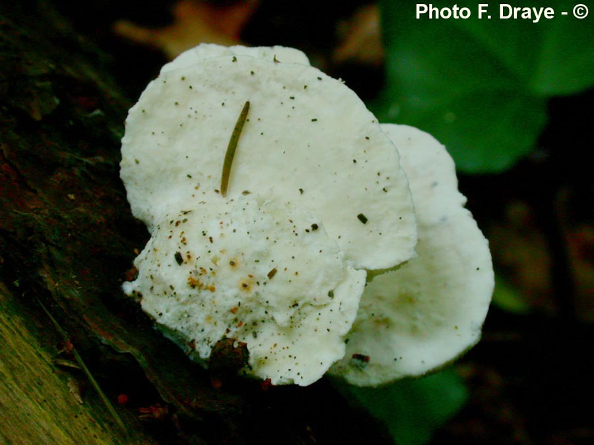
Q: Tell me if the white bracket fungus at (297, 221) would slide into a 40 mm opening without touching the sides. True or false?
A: false
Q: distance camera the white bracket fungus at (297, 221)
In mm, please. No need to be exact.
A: 143 mm
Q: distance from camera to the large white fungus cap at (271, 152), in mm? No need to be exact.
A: 150 mm
